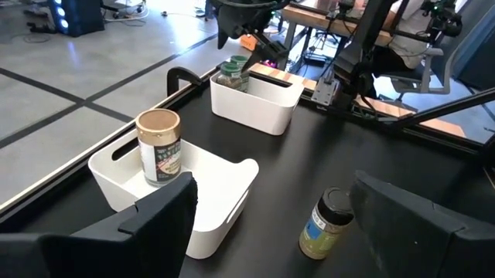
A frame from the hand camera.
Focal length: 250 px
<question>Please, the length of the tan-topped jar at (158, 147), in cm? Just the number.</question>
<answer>11.6</answer>
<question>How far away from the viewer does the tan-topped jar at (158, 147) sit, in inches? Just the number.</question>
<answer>13.5</answer>
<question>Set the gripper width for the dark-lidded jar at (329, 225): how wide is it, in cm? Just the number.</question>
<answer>4.2</answer>
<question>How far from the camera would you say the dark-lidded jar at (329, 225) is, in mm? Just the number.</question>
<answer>299</answer>
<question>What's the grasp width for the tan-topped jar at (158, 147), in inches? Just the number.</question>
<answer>2.2</answer>
